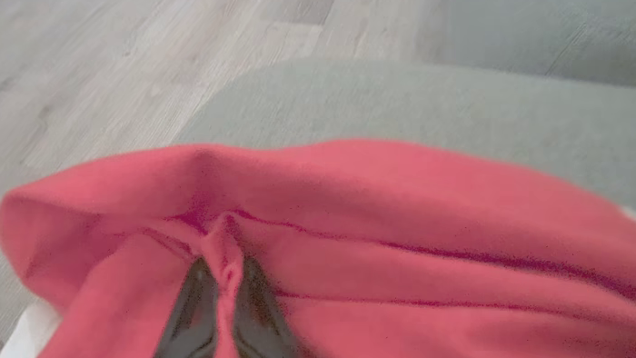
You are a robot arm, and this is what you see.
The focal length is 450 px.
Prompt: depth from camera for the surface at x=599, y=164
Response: 24.0 cm

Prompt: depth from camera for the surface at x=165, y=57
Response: 102.2 cm

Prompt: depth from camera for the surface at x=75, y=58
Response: 101.1 cm

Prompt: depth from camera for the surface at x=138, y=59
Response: 101.3 cm

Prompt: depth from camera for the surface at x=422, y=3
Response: 124.0 cm

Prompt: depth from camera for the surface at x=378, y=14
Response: 119.5 cm

